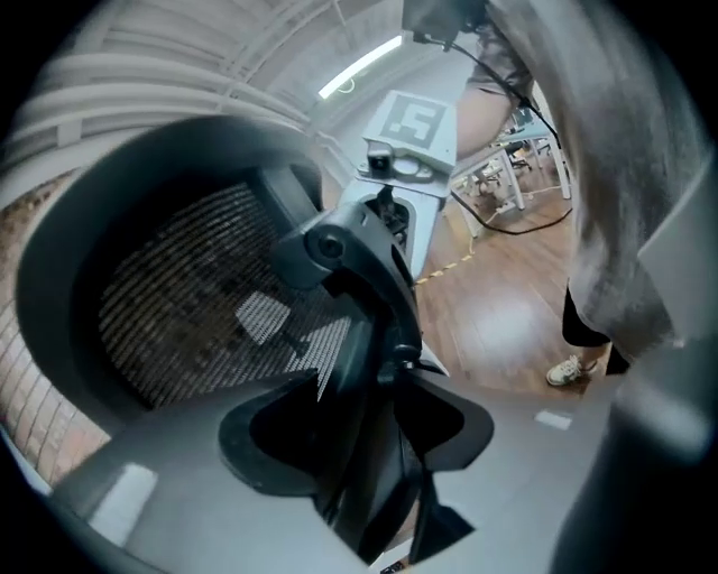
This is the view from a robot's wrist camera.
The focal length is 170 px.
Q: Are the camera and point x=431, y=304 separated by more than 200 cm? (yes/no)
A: No
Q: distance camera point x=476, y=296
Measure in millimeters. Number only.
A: 1174
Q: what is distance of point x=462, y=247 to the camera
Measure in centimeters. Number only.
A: 169.6
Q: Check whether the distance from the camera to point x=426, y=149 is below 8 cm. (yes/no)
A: No
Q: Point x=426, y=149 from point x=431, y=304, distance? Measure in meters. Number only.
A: 1.476
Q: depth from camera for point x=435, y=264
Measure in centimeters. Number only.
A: 183.2
